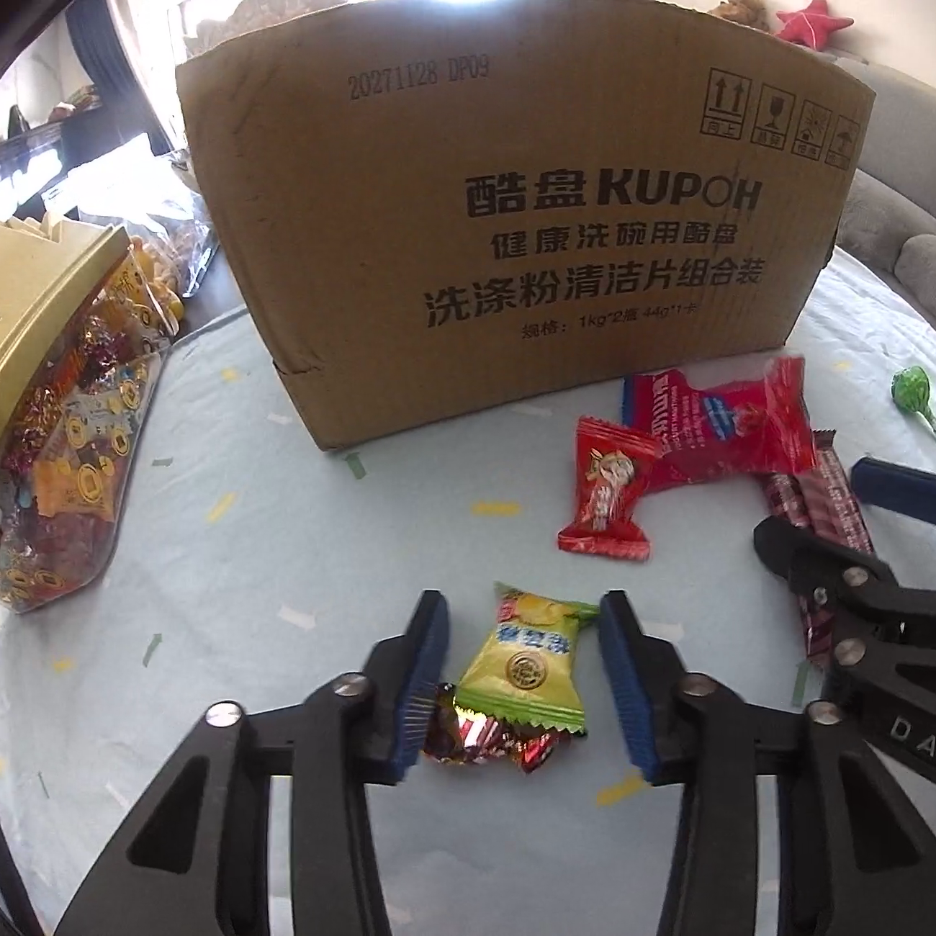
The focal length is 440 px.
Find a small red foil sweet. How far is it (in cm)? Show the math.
Position in the image: (613, 456)
Edge pixels: (602, 554), (624, 427)
Size in the image = sqrt((624 - 602)^2 + (554 - 427)^2) = 129 px
Real size: about 4.2 cm
Depth = focal length * real size / size in the image = 440 * 4.2 / 129 = 14.3 cm
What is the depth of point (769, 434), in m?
0.122
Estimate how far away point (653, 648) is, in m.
0.090
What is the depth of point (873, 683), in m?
0.059
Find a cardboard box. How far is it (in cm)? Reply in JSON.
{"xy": [461, 206], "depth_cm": 9.9}
